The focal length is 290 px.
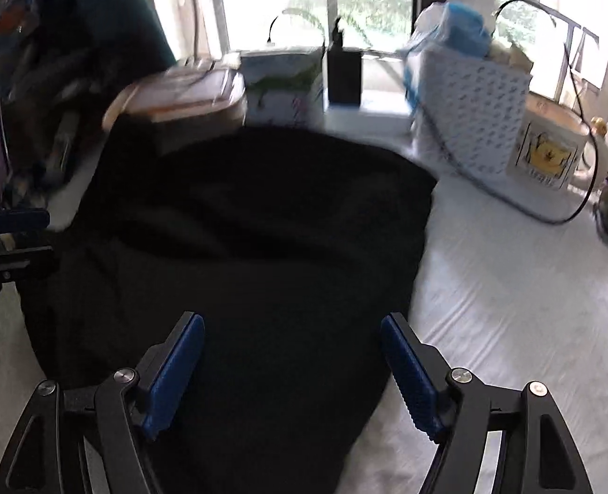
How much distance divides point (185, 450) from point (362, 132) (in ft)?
1.02

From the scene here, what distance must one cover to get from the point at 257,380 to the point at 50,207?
31.4 cm

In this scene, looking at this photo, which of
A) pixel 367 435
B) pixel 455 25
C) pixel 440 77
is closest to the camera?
pixel 367 435

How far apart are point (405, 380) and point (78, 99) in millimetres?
424

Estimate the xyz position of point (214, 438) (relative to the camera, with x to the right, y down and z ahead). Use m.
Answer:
(-0.038, 0.084, 0.102)

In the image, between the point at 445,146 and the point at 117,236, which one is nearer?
the point at 117,236

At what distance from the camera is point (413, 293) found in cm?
17.6

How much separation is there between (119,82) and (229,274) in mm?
336

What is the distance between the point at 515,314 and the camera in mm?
160

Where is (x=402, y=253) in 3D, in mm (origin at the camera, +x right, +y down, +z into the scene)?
(61, 4, 172)

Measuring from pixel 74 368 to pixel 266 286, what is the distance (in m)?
0.13

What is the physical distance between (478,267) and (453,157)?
0.11 m

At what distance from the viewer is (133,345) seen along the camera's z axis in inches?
5.14

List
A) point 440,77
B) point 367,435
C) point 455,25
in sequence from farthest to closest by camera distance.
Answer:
point 440,77, point 455,25, point 367,435

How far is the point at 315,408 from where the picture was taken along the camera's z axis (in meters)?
0.12

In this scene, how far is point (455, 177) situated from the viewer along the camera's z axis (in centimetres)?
25.1

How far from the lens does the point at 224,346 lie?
0.433 feet

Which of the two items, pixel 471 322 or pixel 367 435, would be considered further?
pixel 471 322

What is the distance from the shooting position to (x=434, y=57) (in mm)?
182

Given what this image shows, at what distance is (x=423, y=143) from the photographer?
244mm

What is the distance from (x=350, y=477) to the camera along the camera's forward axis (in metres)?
0.10

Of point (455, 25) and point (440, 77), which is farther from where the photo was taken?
point (440, 77)

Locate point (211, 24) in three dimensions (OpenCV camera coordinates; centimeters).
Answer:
(-61.4, -151.6, 147.4)
